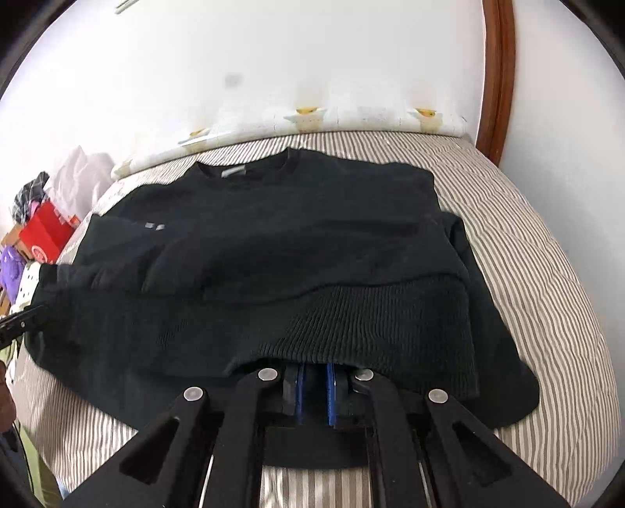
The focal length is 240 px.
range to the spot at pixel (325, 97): 0.398 metres
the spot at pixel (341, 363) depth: 0.089 metres
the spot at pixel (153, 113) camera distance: 0.395 metres
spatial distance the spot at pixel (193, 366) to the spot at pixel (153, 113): 0.597 metres
